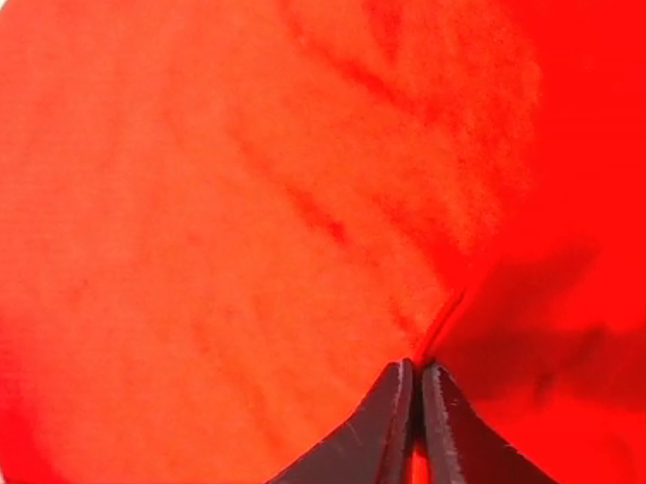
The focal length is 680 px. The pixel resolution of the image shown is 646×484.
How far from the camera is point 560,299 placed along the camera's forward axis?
152mm

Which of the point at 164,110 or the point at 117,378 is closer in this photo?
the point at 164,110

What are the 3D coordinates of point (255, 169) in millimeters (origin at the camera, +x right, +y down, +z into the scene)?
(-21, -23, 220)

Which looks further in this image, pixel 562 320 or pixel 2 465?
pixel 2 465

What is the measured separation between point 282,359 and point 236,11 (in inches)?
4.32

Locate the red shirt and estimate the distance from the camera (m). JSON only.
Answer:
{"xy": [203, 218], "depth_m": 0.243}

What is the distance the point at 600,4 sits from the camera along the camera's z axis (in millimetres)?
135

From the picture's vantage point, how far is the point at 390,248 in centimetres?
18.8

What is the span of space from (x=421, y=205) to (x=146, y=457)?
20.3 centimetres

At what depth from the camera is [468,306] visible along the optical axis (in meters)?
0.169

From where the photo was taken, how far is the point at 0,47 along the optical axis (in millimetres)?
315

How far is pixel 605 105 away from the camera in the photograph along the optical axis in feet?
0.452

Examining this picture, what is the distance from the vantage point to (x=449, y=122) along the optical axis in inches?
6.57

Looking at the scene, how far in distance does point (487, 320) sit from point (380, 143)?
55 millimetres

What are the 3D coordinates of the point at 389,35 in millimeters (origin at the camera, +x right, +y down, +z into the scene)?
(17, -52, 174)

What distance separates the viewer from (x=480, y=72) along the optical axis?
15.8cm

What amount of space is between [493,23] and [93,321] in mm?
232

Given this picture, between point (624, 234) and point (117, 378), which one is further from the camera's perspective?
point (117, 378)
